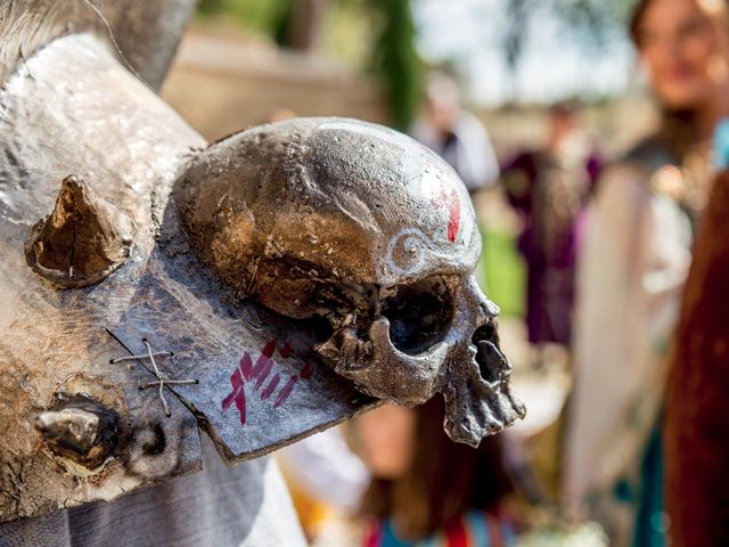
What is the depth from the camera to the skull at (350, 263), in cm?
61.9
